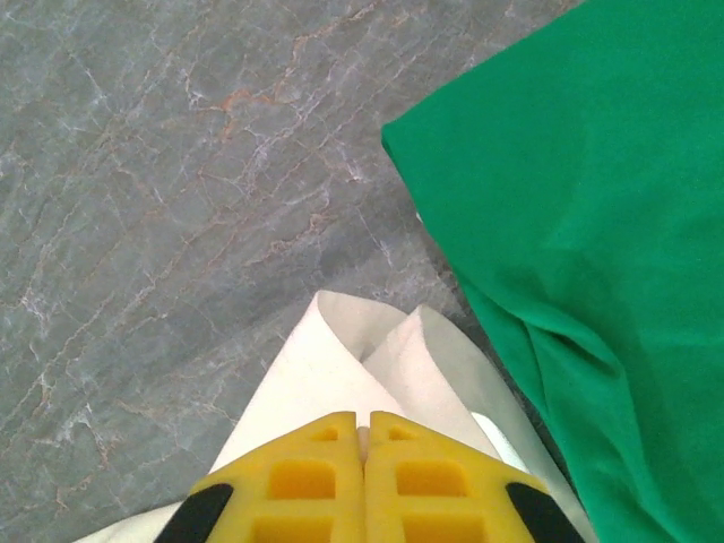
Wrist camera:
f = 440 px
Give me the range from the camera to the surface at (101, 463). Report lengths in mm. Its depth is about 214 mm.
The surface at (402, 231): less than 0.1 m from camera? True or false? false
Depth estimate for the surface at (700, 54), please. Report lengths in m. The camera is 0.143 m from the surface at (700, 54).
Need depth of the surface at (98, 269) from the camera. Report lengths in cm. Roughly 23.1 cm from the viewpoint.
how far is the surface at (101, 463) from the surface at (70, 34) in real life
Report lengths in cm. Somewhere around 24.4 cm.
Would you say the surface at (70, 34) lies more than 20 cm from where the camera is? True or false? true
